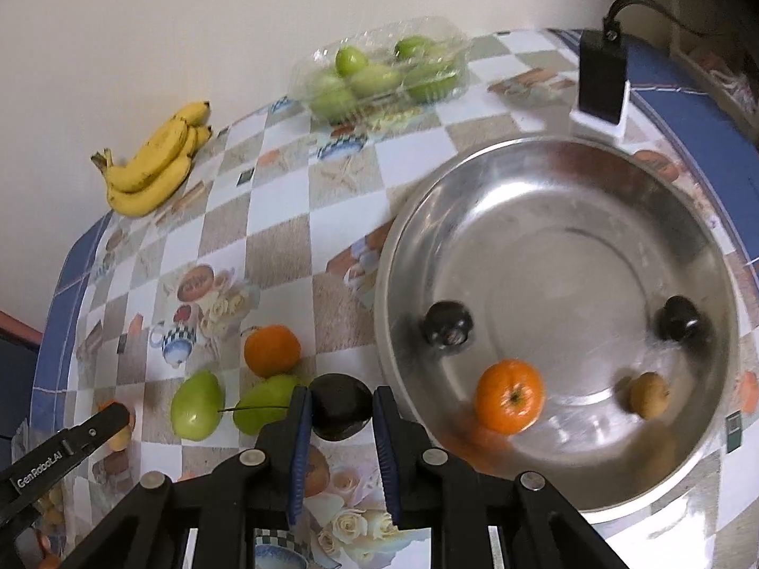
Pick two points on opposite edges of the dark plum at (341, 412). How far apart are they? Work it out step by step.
Actual span ≈ 2.7 cm
Opposite edges: (338, 373), (344, 439)
Apparent span = √((344 − 338)² + (439 − 373)²) = 66 px
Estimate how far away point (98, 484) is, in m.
0.268
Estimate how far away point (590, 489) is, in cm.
10.6
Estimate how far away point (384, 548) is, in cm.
15.1
